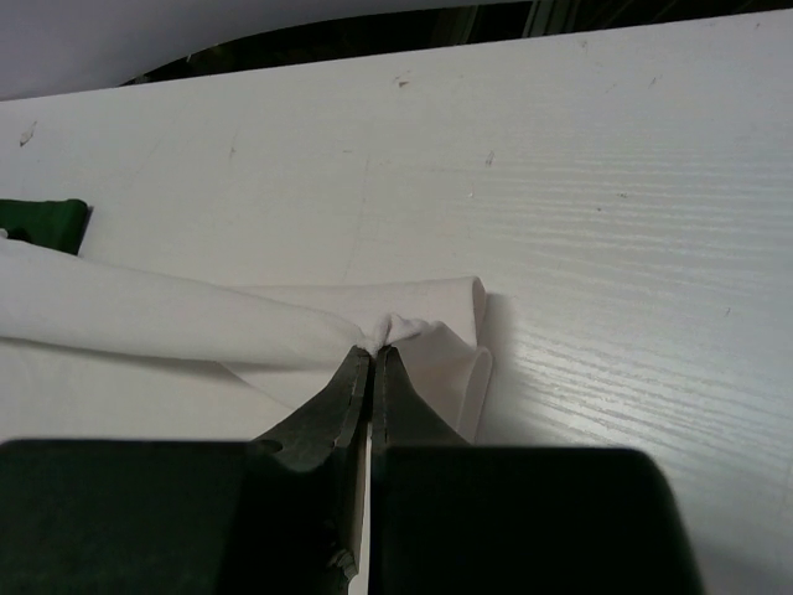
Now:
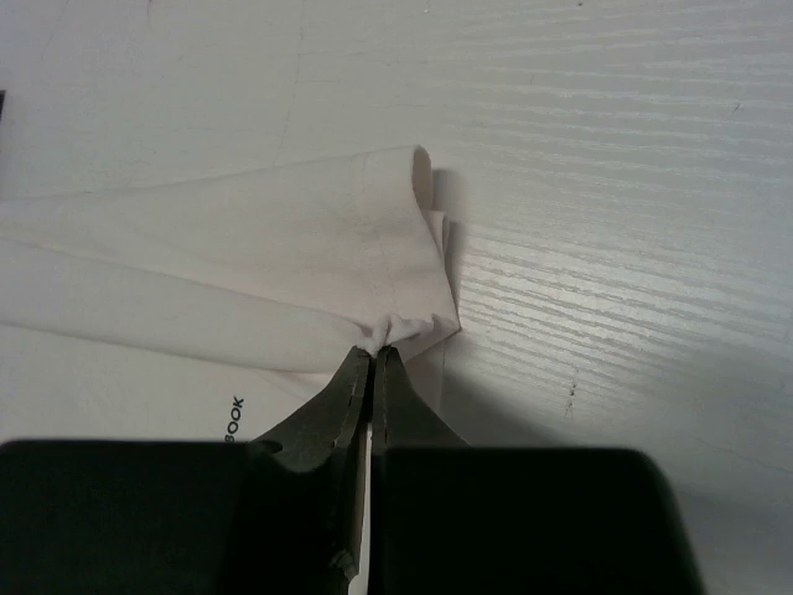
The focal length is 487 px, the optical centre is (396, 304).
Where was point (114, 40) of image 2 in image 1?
[197, 179]
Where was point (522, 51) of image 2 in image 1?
[551, 241]
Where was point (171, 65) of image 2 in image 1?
[246, 207]
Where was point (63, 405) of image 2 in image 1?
hidden
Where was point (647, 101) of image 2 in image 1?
[655, 297]
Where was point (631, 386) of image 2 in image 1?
hidden
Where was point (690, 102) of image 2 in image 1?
[690, 303]
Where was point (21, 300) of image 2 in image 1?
[87, 400]
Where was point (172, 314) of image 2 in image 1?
[230, 430]
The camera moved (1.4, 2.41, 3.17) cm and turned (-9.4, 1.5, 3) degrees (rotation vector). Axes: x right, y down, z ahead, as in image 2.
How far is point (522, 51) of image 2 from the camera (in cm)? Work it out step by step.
Match in image 1: (551, 241)
Lens distortion: small
Without the rotation = (551, 241) rotated by (9.4, -1.5, -3) degrees = (537, 150)
Parallax in y = 150 − 51 = 99 px
Pixels from centre = 150 − 304 = -154 px
Depth = (focal length × move down − pixels from centre × move ahead) / parallax = (487 × 2.41 − (-154) × 3.17) / 99 = (1173.67 − (-488.18)) / 99 = 1661.85 / 99 = 16.8 cm
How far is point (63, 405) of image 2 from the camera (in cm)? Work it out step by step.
Match in image 1: hidden, so can't triangulate
Depth ≈ 26.2 cm
